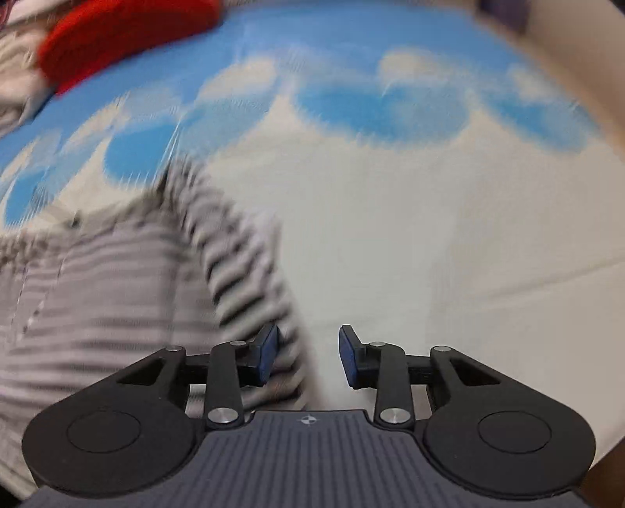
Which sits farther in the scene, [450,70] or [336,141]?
[450,70]

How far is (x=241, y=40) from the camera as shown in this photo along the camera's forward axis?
49.3 centimetres

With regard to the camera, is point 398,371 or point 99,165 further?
point 99,165

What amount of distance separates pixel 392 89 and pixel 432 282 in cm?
29.2

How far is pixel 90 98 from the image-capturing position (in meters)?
0.466

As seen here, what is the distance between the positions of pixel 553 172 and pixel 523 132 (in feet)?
0.260

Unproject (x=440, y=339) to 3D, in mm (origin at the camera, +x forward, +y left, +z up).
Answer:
(189, -94, -55)

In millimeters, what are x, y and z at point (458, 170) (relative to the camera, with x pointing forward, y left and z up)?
(266, -156, 96)

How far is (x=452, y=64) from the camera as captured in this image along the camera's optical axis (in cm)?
40.3

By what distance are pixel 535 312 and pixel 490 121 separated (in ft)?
0.893

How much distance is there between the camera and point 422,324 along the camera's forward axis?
0.196 metres

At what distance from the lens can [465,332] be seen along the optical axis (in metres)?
0.190

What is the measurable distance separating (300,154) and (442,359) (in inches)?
9.91

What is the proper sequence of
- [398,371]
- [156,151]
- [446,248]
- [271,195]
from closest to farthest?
[398,371], [446,248], [271,195], [156,151]

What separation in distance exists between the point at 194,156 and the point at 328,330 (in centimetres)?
24.1

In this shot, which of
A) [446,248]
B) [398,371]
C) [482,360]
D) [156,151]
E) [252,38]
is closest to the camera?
[398,371]

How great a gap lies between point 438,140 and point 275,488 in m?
0.344

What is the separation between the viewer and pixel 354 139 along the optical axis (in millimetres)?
293

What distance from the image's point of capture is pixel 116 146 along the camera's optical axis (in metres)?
0.336

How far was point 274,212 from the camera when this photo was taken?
251 mm

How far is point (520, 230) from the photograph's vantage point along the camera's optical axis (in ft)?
0.748

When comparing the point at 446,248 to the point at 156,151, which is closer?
the point at 446,248

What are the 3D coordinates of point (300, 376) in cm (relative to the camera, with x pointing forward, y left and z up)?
(18.5, 0.6, -7.6)
